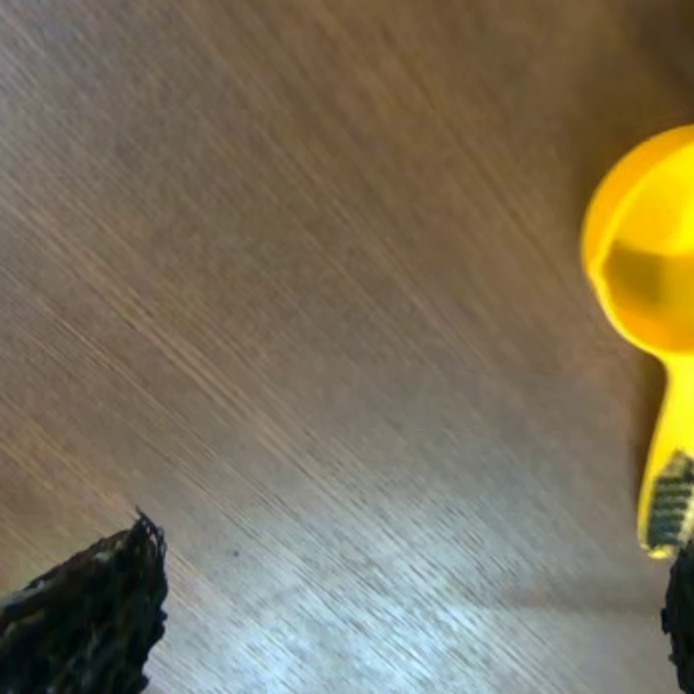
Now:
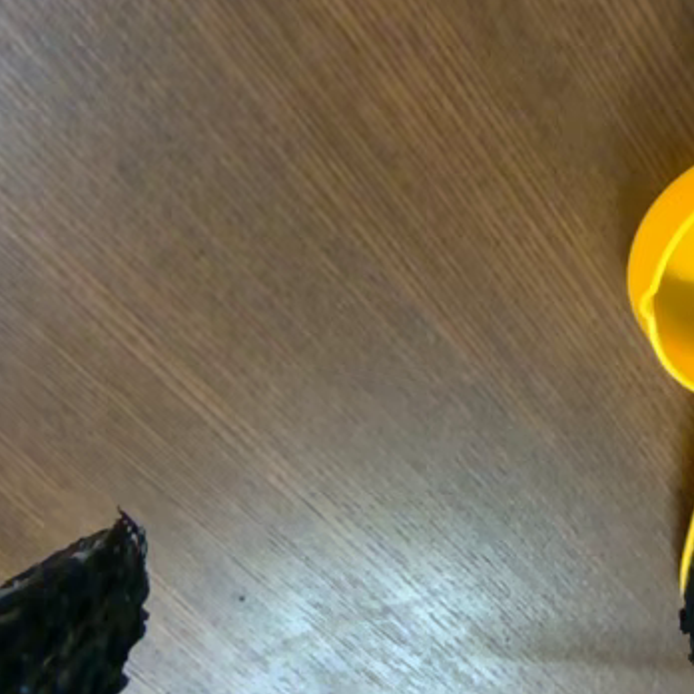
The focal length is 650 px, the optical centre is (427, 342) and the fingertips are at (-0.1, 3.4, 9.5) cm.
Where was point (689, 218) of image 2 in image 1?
[631, 191]
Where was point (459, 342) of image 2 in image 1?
[432, 310]
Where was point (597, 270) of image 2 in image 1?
[555, 242]
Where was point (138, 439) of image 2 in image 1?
[138, 404]
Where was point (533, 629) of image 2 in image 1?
[506, 578]
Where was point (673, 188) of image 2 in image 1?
[619, 165]
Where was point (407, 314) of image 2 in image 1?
[384, 285]
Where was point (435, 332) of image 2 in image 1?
[410, 301]
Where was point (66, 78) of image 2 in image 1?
[68, 70]
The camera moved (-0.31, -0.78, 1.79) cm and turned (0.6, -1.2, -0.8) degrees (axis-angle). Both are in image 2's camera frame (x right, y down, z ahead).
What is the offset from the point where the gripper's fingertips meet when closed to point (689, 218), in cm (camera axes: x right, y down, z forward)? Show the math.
Match in image 1: (631, 191)
Lens distortion: small
With the camera's turn undone = (631, 191) rotated by (-0.6, 1.2, 0.8) degrees = (648, 200)
Parallax in x = 648 − 689 = -41 px
Pixels from centre = 648 − 427 = 221 px
Depth = (focal length × move right − pixels from centre × move ahead) ÷ parallax = (650 × (-0.31) − 221 × 1.79) ÷ (-41) = (-201.5 − 395.59) ÷ (-41) = -597.09 ÷ (-41) = 14.6 cm
Right of the camera = (x − centre x) × depth ÷ focal length = (689 − 427) × 14.6 ÷ 650 = 5.9 cm
Down from the camera = (y − centre y) × depth ÷ focal length = (218 − 342) × 14.6 ÷ 650 = -2.8 cm
Offset = (right, down, depth) − fingertips = (5.9, -2.8, 14.6) − (-0.1, 3.4, 9.5) = (6.0, -6.2, 5.1) cm
If I closed now, would that point be between the fingertips? no
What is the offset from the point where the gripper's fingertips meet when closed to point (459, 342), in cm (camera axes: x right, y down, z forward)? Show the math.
Match in image 1: (432, 310)
Lens distortion: small
With the camera's turn undone = (432, 310) rotated by (-0.6, 1.2, 0.8) degrees = (446, 317)
Parallax in y = 317 − 342 = -25 px
Pixels from centre = 317 − 342 = -25 px
Depth = (focal length × move down − pixels from centre × move ahead) ÷ parallax = (650 × (-0.78) − (-25) × 1.79) ÷ (-25) = (-507 − (-44.75)) ÷ (-25) = -462.25 ÷ (-25) = 18.5 cm
Right of the camera = (x − centre x) × depth ÷ focal length = (459 − 427) × 18.5 ÷ 650 = 0.9 cm
Down from the camera = (y − centre y) × depth ÷ focal length = (342 − 342) × 18.5 ÷ 650 = 0.0 cm
Offset = (right, down, depth) − fingertips = (0.9, 0.0, 18.5) − (-0.1, 3.4, 9.5) = (1.0, -3.4, 9.0) cm
If I closed now, would that point be between the fingertips? no
